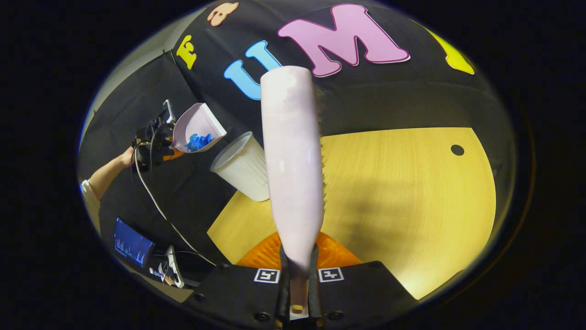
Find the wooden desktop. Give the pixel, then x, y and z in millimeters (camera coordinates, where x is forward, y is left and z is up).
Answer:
(403, 192), at (287, -272, -68)

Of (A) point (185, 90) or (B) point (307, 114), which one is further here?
(A) point (185, 90)

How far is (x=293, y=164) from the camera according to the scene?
8.7 cm

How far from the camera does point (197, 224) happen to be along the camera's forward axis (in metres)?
0.71

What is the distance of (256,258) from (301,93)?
0.14 m

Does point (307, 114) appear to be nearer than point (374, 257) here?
Yes

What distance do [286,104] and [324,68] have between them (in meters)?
0.45

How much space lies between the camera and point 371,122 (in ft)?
1.61

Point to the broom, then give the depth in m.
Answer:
(293, 160), 0.087 m

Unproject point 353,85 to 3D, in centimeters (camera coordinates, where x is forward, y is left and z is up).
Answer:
(39.3, -20.1, 32.0)

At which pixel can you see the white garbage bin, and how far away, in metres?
(242, 167), 0.417 metres

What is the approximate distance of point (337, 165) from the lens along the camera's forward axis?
1.549 ft

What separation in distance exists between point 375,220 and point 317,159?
293mm

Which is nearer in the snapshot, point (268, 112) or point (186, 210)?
point (268, 112)

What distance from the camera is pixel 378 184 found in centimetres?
34.4

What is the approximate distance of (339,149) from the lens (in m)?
0.53

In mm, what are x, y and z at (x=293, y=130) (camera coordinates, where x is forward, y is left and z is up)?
(85, 0, 26)

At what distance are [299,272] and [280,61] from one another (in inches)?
23.71

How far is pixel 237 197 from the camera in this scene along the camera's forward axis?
0.61 metres

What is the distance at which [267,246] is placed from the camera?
106 millimetres
